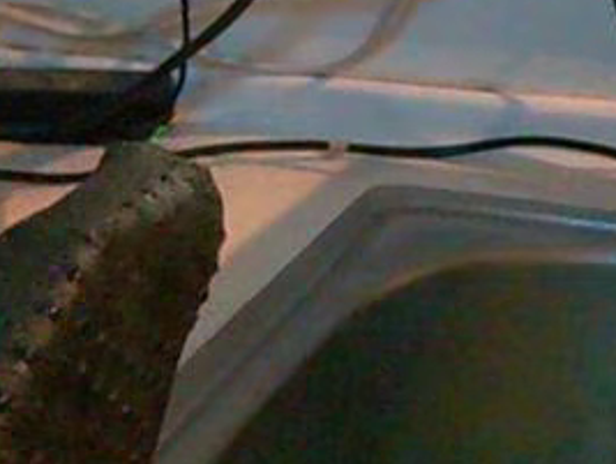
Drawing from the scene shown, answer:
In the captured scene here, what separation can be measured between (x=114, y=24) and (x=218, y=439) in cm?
34.1

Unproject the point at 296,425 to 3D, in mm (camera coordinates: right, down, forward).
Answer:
(-2, 68, 344)

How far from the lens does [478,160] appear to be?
1.655 ft

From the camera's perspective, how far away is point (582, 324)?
0.418 metres

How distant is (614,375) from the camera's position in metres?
0.421

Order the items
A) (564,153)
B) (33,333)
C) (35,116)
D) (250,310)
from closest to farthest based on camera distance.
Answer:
(33,333) → (250,310) → (564,153) → (35,116)

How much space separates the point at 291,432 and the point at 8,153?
0.937 ft

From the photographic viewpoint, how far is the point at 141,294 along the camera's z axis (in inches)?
3.37

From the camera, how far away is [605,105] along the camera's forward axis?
1.564 feet

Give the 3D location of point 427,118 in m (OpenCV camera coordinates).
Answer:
(0.068, -0.063, 0.516)

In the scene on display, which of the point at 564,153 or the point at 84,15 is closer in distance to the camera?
the point at 564,153

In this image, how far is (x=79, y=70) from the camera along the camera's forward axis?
589 mm

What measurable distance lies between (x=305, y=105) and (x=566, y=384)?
0.222m

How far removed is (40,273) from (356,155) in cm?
45.2

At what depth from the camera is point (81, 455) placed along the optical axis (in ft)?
0.250

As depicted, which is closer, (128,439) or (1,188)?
(128,439)

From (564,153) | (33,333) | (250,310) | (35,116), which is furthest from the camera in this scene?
(35,116)

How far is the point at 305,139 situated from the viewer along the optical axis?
532 millimetres

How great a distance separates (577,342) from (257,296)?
14.8 cm

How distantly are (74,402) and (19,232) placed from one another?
1.7 centimetres

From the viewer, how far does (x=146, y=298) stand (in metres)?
0.087

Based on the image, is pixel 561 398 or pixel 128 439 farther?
pixel 561 398

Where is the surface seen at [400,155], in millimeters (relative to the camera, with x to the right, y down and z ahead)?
(52, -43, 519)
